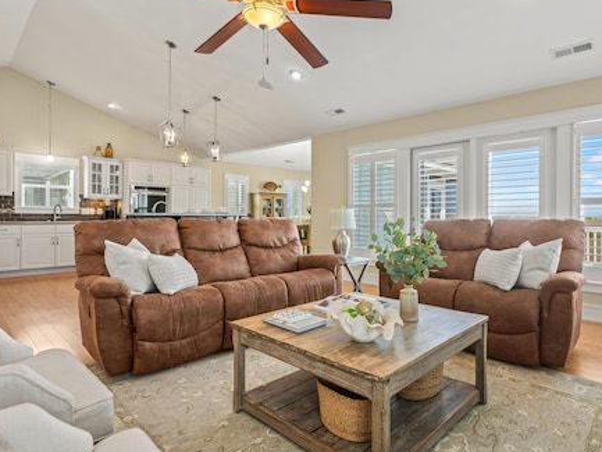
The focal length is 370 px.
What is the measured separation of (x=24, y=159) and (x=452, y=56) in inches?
295

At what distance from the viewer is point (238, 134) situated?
23.9 feet

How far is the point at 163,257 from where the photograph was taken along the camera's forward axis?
118 inches

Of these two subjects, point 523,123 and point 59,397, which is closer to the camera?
point 59,397

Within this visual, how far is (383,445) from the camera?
135cm

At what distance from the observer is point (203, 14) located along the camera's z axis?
13.3 ft

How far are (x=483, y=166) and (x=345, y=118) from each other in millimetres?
2183

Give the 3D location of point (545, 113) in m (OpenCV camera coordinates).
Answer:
(2.69, -1.24, 3.69)

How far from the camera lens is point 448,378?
2.11m

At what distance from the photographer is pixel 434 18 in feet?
10.4

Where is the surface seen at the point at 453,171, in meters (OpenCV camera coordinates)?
(2.03, -0.71, 4.61)

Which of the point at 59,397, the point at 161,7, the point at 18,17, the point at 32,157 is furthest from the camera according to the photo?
the point at 32,157

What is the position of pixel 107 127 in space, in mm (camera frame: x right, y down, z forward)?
(-3895, -2048, 8221)

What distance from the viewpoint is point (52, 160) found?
7515mm

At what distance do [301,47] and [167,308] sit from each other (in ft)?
6.89

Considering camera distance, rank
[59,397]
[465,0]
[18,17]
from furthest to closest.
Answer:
[18,17] > [465,0] > [59,397]

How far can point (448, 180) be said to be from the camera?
4680mm

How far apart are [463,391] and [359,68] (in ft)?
11.7

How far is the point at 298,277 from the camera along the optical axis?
11.2 ft

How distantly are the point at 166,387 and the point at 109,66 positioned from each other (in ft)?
17.8

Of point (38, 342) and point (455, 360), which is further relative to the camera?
point (38, 342)

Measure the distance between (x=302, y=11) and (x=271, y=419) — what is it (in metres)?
2.40

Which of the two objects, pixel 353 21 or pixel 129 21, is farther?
pixel 129 21
